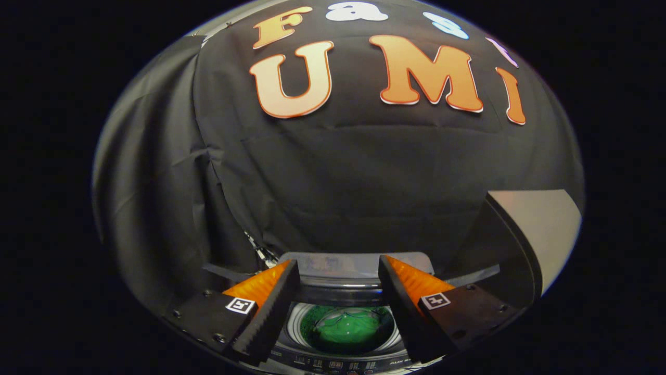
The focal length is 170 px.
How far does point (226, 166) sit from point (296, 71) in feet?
1.68

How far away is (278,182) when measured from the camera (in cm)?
67.7

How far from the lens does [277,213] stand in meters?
0.78

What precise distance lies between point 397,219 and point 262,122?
27.16 inches

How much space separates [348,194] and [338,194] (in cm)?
3.9

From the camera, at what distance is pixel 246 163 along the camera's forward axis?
0.63 m

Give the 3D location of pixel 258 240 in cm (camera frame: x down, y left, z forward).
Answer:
(32.3, 44.1, 82.5)

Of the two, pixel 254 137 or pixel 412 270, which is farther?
pixel 254 137

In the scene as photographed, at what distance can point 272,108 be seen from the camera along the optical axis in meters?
0.48

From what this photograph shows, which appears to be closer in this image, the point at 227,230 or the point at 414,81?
the point at 414,81

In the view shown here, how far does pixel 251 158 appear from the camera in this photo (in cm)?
62.2

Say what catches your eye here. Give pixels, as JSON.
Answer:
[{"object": "open washing machine", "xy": [343, 297]}]

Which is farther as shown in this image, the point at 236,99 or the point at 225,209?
the point at 225,209

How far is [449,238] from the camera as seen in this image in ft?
2.16

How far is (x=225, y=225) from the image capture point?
24.02 inches

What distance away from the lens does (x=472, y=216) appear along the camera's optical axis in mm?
567

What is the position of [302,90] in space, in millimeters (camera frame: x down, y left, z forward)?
(-369, 113, 438)

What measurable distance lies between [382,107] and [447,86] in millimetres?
249
